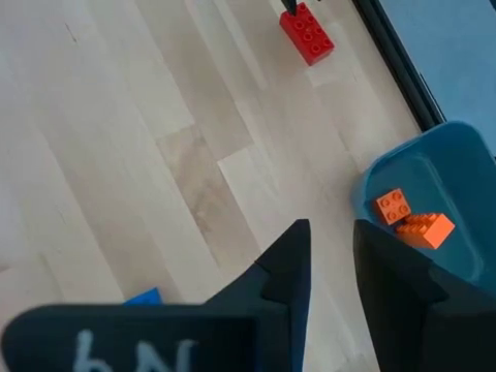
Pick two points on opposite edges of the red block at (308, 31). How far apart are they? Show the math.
Real span ≈ 3.6 cm
Edge pixels: (293, 42), (319, 24)
Apparent span = √((319 - 293)² + (42 - 24)²) = 32 px
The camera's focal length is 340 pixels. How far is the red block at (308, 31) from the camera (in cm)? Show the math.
Depth = focal length × real span / apparent span = 340 × 3.6 / 32 = 38.2 cm
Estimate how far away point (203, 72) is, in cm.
37.4
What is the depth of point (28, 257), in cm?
31.8
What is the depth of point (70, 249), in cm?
32.6
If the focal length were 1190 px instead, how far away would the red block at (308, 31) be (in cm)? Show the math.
Depth = focal length × real span / apparent span = 1190 × 3.6 / 32 = 133.9 cm
